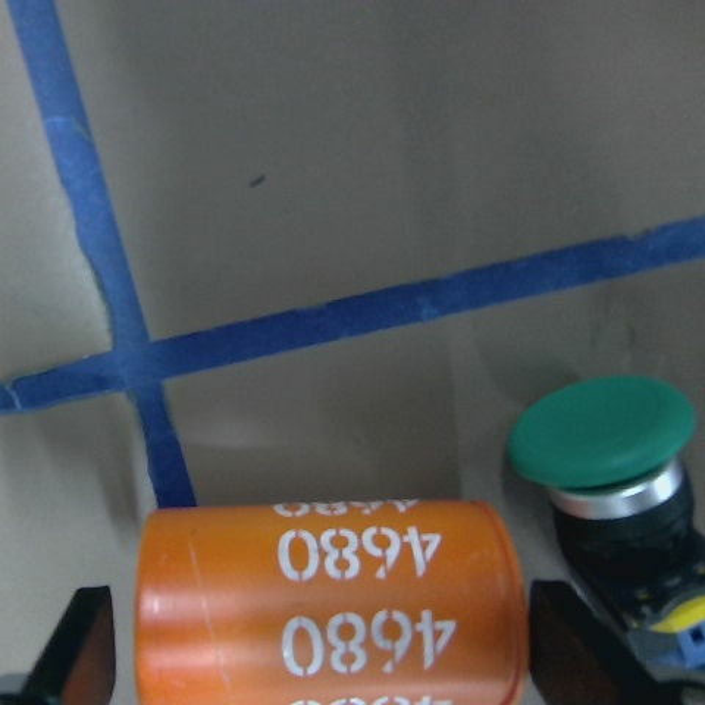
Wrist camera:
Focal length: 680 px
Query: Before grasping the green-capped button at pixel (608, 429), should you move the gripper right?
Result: Yes
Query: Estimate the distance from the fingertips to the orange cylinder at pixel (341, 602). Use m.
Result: 0.024 metres
